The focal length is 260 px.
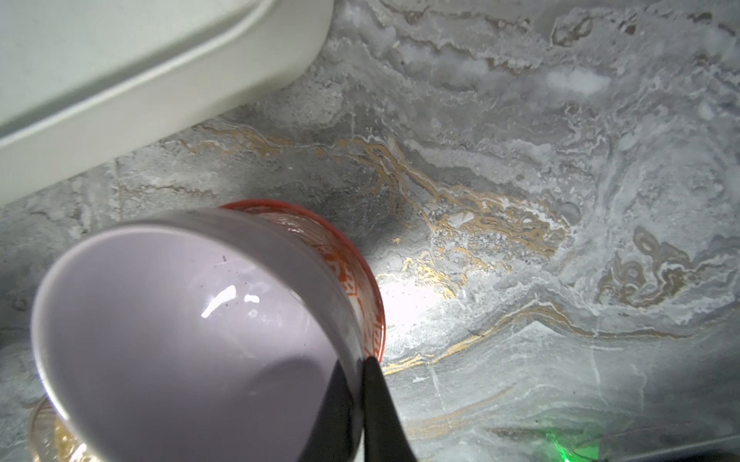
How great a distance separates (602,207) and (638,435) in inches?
6.15

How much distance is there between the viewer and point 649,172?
152mm

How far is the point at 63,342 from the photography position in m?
0.090

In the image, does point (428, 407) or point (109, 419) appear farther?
point (428, 407)

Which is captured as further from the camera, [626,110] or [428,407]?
[428,407]

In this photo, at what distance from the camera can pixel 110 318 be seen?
10.0cm

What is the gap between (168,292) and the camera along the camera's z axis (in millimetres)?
112

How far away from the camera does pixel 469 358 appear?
0.603 ft

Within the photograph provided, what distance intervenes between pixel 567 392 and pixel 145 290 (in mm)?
259

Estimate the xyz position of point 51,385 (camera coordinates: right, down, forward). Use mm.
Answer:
(-108, 53, 91)

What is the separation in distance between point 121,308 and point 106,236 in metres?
0.044

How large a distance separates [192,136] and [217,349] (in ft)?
0.429

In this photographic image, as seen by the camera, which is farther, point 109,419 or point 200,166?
point 200,166

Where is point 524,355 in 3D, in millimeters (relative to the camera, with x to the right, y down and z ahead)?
(116, 86, 179)

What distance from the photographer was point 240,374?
127 millimetres

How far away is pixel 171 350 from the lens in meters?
0.118

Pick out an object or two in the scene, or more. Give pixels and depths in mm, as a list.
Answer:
- lilac bowl [180,320]: 119 mm

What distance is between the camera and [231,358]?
127mm
